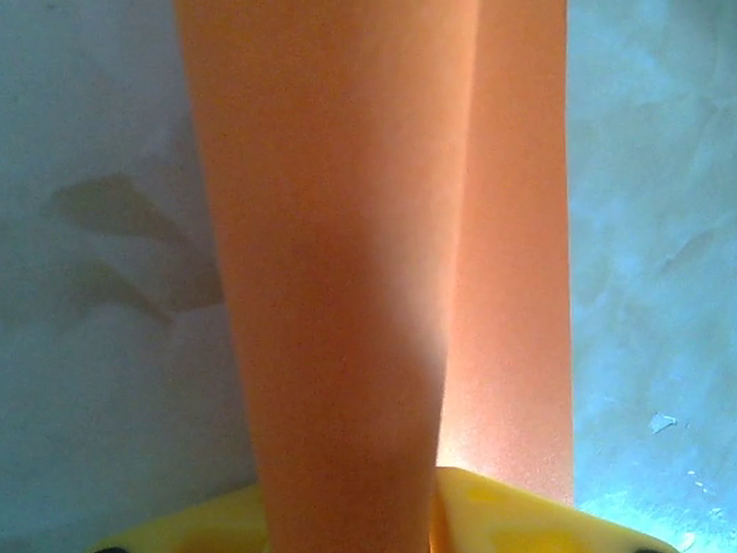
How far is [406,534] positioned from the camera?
0.226 ft

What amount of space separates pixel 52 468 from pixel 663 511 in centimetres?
16.0

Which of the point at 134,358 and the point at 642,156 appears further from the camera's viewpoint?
the point at 642,156

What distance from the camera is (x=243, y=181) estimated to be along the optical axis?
0.202ft

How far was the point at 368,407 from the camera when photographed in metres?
0.06

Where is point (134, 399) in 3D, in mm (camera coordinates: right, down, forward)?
(-32, 17, 74)

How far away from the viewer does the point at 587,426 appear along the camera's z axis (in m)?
0.13

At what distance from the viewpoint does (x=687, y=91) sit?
0.12 meters

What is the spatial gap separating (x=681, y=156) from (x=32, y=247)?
129 mm

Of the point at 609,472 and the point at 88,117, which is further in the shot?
the point at 609,472

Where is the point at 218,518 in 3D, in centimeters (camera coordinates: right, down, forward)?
(-2.0, 3.2, 7.1)

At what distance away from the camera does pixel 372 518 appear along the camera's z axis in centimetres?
6.6

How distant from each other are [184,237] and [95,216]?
11 millimetres

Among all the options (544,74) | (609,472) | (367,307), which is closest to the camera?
(367,307)

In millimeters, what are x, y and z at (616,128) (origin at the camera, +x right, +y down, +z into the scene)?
(51, -30, 112)

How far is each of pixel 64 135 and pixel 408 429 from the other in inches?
2.10

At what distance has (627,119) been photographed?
0.11m

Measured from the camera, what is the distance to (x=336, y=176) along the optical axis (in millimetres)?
61

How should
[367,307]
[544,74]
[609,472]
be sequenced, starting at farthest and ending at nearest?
[609,472] > [544,74] > [367,307]

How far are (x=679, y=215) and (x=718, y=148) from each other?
2.0 centimetres

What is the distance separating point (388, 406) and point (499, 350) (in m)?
0.05

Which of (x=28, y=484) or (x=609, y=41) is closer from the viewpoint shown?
(x=28, y=484)

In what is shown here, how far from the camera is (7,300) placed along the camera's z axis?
0.211 ft
